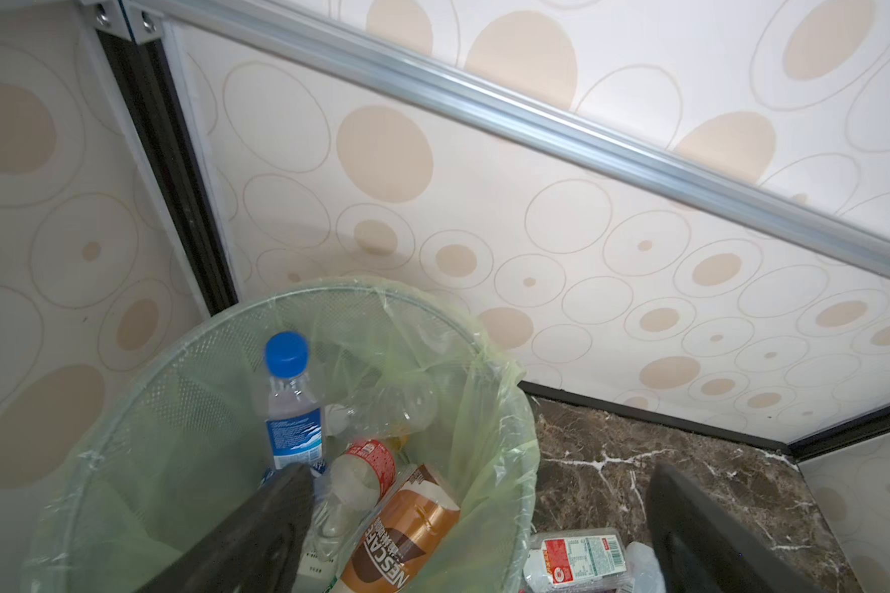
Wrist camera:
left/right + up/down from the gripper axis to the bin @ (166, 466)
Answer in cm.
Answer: left 21.3 cm, then down 11.5 cm
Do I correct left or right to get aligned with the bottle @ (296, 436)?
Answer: left
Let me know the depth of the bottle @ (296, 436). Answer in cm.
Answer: 27.8 cm
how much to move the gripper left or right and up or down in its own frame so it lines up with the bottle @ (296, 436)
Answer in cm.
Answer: left 14.9 cm, then down 13.8 cm
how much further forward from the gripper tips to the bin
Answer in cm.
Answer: 9.2 cm
